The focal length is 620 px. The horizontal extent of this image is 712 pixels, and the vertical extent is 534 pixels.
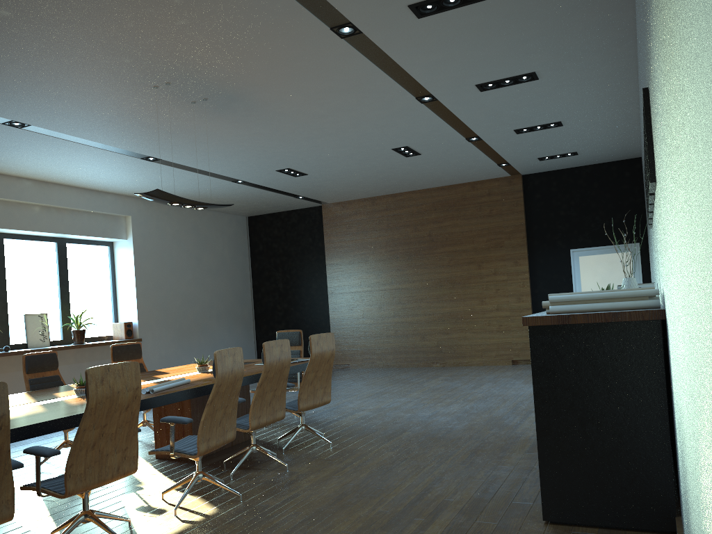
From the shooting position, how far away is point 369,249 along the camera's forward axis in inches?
527

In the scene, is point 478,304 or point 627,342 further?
point 478,304

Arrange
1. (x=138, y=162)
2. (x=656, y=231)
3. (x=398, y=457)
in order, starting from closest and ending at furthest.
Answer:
(x=656, y=231)
(x=398, y=457)
(x=138, y=162)

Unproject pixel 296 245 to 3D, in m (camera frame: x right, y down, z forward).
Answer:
(-1.38, -1.17, 14.30)

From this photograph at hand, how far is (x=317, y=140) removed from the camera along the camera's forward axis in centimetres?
861

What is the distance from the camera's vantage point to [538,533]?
3.51m

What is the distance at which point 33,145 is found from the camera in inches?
311

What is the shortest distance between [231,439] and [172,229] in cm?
860

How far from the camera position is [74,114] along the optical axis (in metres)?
6.85

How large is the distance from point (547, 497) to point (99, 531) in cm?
288

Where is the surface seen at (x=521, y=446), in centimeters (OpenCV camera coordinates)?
(149, 136, 555)

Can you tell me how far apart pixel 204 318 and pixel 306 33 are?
8888 mm

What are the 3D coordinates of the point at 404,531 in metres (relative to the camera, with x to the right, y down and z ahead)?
(0.29, 1.41, 3.69)

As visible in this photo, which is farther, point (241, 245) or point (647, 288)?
point (241, 245)

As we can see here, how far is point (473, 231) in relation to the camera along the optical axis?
12.4 m

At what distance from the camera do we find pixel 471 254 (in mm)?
12445

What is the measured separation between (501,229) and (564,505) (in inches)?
358

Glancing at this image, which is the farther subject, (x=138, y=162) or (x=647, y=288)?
(x=138, y=162)

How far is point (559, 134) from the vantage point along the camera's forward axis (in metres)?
9.19

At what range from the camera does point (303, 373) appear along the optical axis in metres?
7.72

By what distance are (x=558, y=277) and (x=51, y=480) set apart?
9993 mm

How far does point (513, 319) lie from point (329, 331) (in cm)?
416

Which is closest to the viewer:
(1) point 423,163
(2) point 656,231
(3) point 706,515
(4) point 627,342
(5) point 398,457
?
(3) point 706,515
